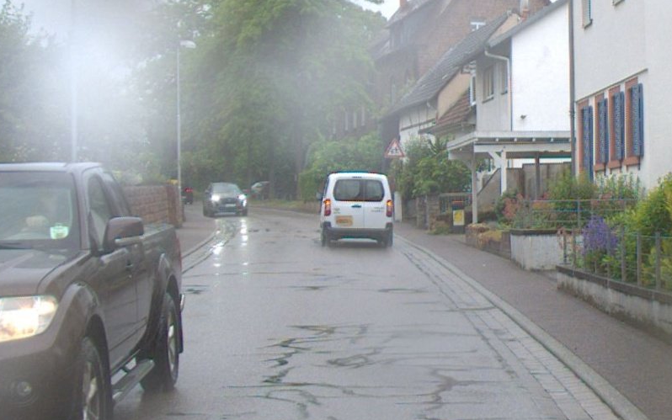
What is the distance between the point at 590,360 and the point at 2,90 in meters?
17.3

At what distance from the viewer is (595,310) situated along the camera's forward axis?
16.3 metres

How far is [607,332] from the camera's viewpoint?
543 inches

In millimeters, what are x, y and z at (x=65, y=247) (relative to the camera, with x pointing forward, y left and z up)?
(8096, 1561, -208)

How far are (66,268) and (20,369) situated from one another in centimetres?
54

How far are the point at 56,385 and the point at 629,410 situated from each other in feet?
13.6

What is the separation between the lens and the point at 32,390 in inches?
277

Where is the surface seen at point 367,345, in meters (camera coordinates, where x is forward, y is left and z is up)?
(13.56, -0.32, -1.28)

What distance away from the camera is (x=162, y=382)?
10.8 meters

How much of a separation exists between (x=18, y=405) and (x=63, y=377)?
10.0 inches

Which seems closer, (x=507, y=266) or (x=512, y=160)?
(x=507, y=266)

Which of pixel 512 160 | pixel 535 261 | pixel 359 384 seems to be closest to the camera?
pixel 359 384

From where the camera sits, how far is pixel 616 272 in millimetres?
16089

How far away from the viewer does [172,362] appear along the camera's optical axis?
10953 mm

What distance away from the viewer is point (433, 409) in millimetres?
9753

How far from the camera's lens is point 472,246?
33503 mm

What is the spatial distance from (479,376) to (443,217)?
2983 centimetres

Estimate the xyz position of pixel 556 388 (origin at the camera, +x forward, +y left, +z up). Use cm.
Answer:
(1069, -174, -135)

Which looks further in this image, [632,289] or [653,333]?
[632,289]

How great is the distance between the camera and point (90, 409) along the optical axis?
7.71 metres

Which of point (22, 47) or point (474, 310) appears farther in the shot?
point (22, 47)

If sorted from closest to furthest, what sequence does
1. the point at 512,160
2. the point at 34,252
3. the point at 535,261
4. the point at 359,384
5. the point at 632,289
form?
the point at 34,252 < the point at 359,384 < the point at 632,289 < the point at 535,261 < the point at 512,160

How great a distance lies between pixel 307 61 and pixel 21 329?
71.7 metres
